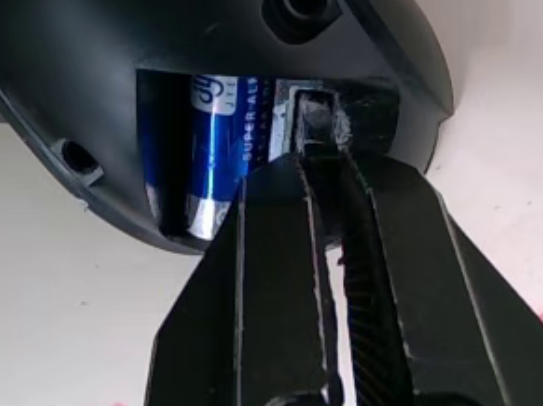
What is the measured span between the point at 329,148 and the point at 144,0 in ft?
0.111

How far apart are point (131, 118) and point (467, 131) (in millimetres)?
61

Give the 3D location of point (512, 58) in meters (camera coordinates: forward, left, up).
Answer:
(0.125, -0.041, 0.025)

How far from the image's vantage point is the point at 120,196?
11.8 cm

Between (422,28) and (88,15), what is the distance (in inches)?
2.01

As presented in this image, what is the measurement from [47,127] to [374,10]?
0.052m

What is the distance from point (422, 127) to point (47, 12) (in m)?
0.060

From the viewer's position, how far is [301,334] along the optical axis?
6.6cm

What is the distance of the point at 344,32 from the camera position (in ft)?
0.333

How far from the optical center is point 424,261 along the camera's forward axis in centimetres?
7.2

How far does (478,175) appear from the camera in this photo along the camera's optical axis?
0.135 m

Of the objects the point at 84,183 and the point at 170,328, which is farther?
the point at 84,183

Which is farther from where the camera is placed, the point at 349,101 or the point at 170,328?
the point at 349,101

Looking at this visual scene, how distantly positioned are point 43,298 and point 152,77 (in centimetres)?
8.1

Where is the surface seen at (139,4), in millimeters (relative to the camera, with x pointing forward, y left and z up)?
(97, 18, 27)

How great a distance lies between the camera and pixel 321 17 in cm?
10.1

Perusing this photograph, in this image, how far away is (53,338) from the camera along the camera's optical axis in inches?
6.76

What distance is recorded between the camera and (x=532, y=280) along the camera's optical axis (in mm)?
143

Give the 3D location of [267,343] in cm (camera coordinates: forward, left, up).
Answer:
(6.5, 0.0, -1.2)

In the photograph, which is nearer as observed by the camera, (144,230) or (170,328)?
(170,328)

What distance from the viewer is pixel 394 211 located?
8.1cm
